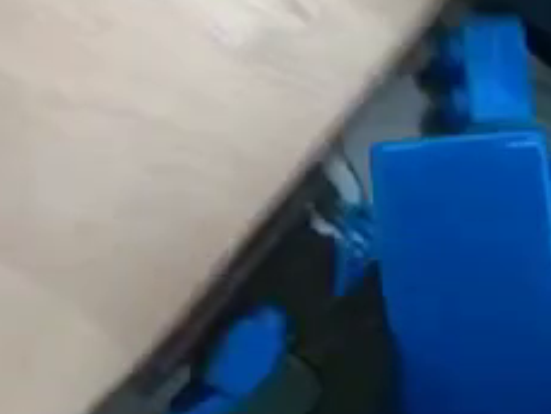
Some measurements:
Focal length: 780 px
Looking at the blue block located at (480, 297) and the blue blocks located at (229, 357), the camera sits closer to the blue block.
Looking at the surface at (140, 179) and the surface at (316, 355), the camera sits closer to the surface at (316, 355).
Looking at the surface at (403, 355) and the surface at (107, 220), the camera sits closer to the surface at (403, 355).
